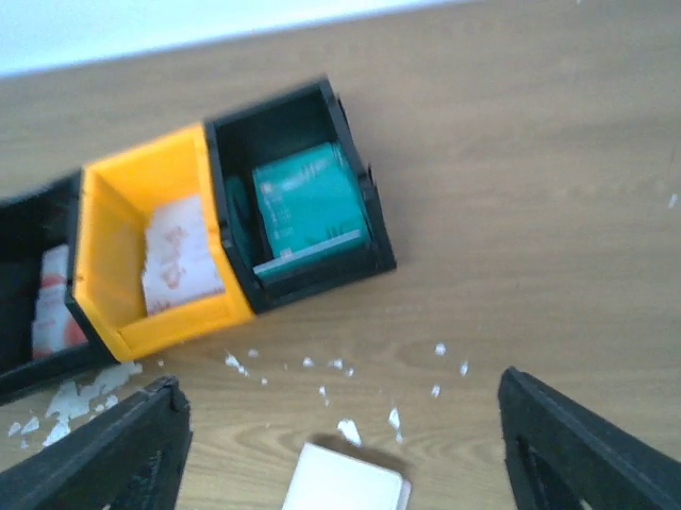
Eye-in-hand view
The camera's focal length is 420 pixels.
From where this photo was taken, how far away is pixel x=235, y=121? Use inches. 14.9 in.
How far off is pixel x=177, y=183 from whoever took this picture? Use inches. 16.3 in.
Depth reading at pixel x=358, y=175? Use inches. 12.2 in.
